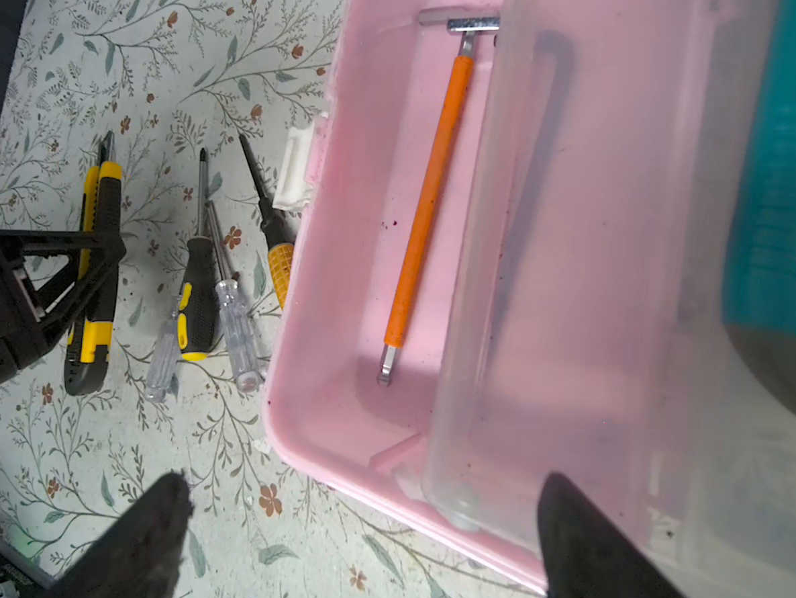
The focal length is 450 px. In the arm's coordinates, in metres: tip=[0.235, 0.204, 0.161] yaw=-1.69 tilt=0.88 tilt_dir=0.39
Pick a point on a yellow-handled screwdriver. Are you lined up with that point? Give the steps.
Yellow-handled screwdriver: pixel (272, 225)
Where the gripper would land if lowered vertically: (447, 459)
Gap right in the picture ≈ -0.145 m
Gap up in the picture ≈ 0.116 m
Picture right, in the arm's axes = (cos(yaw), sin(yaw)) = (cos(-1.69), sin(-1.69)) = (-0.119, -0.993)
Picture up, in the arm's axes = (-sin(yaw), cos(yaw)) = (0.993, -0.119)
Move = gap right × picture right + gap up × picture up = -0.145 × (-0.119, -0.993) + 0.116 × (0.993, -0.119) = (0.132, 0.130) m
Goal = tip + move = (0.235, 0.204) + (0.132, 0.130) = (0.367, 0.334) m
Distance to move = √(0.132² + 0.130²) = 0.185 m
Lined up (within 0.02 m)? 0.185 ≥ 0.02, so no
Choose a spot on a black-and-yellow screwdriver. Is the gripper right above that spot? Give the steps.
Black-and-yellow screwdriver: pixel (196, 323)
Where the gripper would land if lowered vertically: (447, 459)
Gap right in the picture ≈ -0.202 m
Gap up in the picture ≈ 0.056 m
Picture right, in the arm's axes = (cos(yaw), sin(yaw)) = (cos(-1.69), sin(-1.69)) = (-0.119, -0.993)
Picture up, in the arm's axes = (-sin(yaw), cos(yaw)) = (0.993, -0.119)
Move = gap right × picture right + gap up × picture up = -0.202 × (-0.119, -0.993) + 0.056 × (0.993, -0.119) = (0.080, 0.194) m
Goal = tip + move = (0.235, 0.204) + (0.080, 0.194) = (0.315, 0.398) m
Distance to move = √(0.080² + 0.194²) = 0.210 m
Lined up (within 0.02 m)? 0.210 ≥ 0.02, so no
